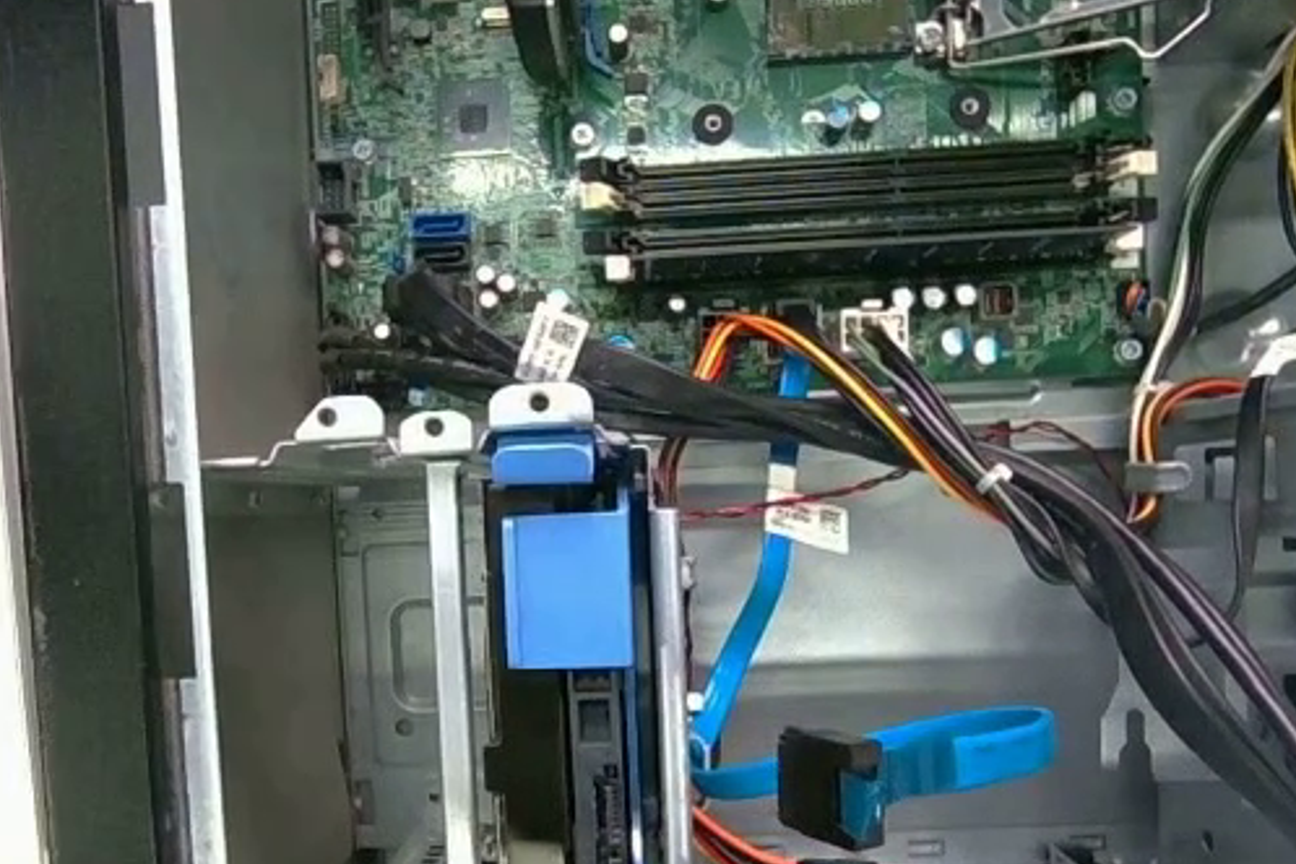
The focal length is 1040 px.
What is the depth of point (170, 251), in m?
0.17
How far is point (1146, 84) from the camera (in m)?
0.31
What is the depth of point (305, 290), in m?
0.29
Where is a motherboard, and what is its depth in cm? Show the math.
Position in the image: (654, 126)
Endpoints: (318, 150), (1148, 150)
Size in the image = 1148 − 318 = 830 px
Actual size ≈ 24.1 cm
Depth = focal length × actual size / size in the image = 1040 × 24.1 / 830 = 30.2 cm
